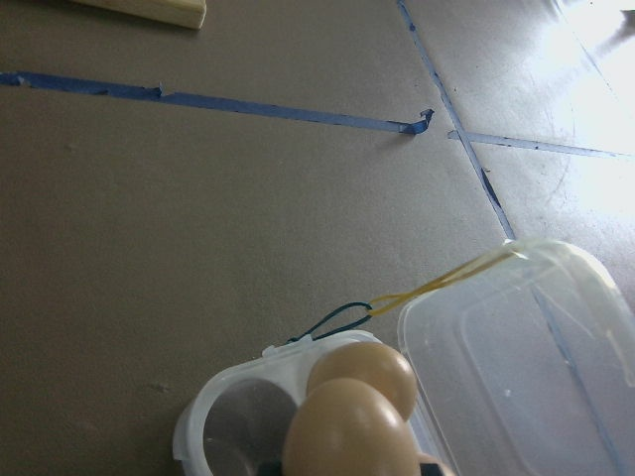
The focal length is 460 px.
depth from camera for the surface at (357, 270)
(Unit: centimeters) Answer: In this image, the depth of the surface at (357, 270) is roughly 28.1 cm.
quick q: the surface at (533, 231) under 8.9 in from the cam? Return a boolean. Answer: false
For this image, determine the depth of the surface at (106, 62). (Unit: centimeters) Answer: The range from the camera to the surface at (106, 62) is 26.3 cm.
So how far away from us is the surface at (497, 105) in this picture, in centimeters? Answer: The camera is separated from the surface at (497, 105) by 47.6 cm.
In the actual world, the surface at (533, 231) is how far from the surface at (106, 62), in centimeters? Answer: The segment joining the surface at (533, 231) and the surface at (106, 62) has a length of 34.8 cm.
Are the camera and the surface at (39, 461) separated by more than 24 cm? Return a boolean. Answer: false
